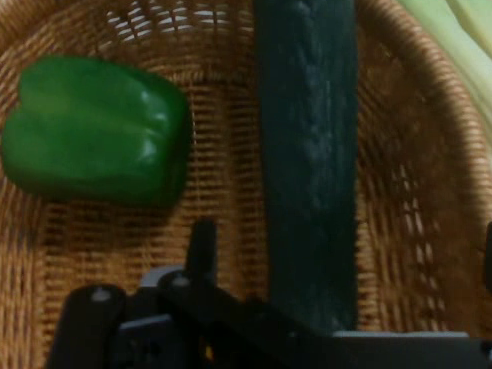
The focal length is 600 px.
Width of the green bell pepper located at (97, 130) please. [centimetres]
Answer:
I'd estimate 8.4 cm.
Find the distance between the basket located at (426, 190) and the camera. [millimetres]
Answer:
About 264 mm.
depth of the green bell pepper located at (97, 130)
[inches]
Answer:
Its depth is about 10.5 in.
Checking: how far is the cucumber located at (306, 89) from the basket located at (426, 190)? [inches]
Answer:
Close to 3.0 in.
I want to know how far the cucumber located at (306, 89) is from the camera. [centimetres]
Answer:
I'd say 23.1 cm.
